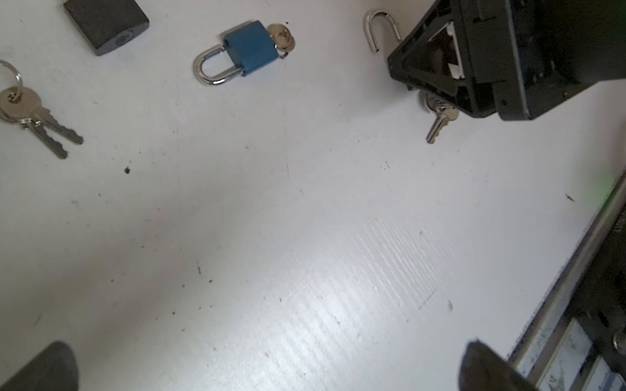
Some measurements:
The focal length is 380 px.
**Question:** what depth is pixel (49, 376) at
**Answer:** Roughly 8.2 centimeters.

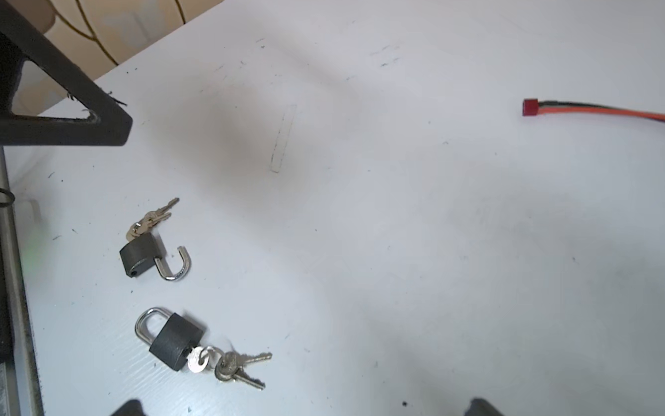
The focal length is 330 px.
**Question:** what depth is pixel (370, 351) at
**Answer:** Roughly 22.8 centimeters.

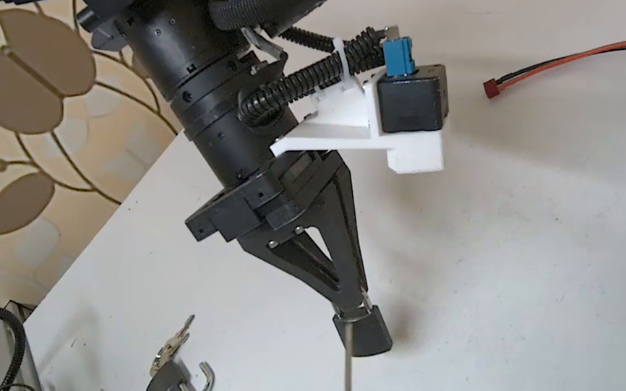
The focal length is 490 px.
**Question:** what depth is pixel (481, 194) at
**Answer:** Roughly 36.1 centimeters.

